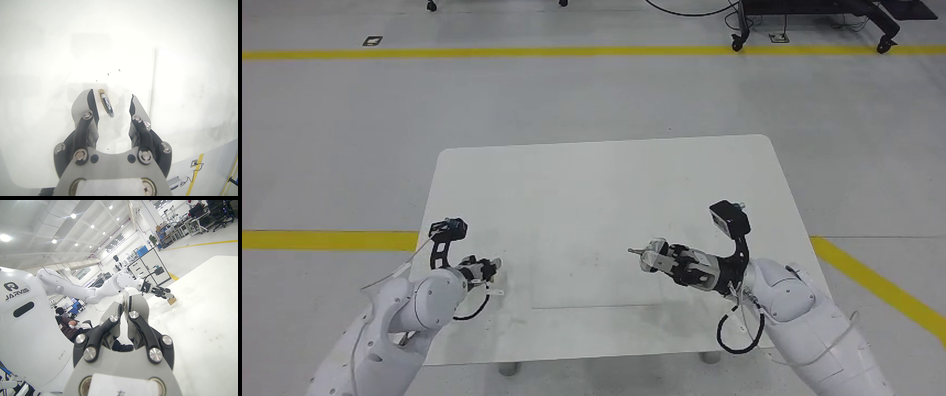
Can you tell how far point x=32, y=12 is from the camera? 4.7 inches
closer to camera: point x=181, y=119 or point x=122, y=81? point x=122, y=81
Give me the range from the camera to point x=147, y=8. 6.4 inches
